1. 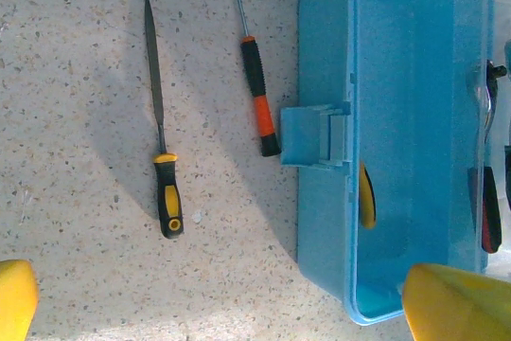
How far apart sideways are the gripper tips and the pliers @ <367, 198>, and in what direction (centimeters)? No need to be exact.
14 centimeters right
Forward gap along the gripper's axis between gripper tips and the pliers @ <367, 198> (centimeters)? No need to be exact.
approximately 21 centimeters
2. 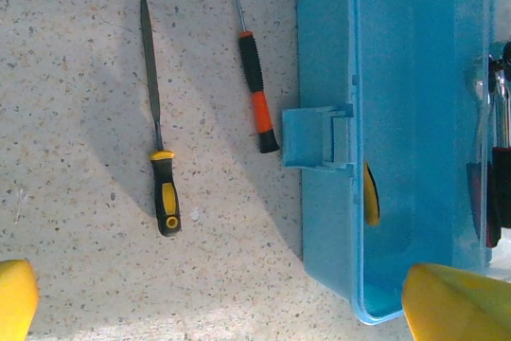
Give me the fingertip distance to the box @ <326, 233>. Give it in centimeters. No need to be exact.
approximately 21 centimeters
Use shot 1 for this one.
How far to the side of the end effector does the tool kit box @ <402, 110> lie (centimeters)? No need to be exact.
18 centimeters right
